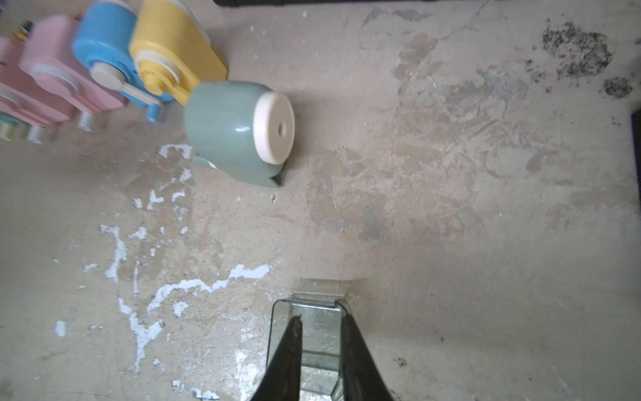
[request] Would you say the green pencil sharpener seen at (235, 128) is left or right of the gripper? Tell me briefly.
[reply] Going by the photo, left.
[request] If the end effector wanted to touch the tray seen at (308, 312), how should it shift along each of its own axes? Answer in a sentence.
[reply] Move the gripper 1.0 cm left, 7.3 cm down and 6.5 cm forward.
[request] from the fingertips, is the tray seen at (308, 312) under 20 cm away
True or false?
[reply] true
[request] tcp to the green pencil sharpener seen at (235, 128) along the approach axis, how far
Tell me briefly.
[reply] 9.2 cm ahead.
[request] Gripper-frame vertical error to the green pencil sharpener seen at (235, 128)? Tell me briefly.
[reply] Roughly 6.0 cm up.
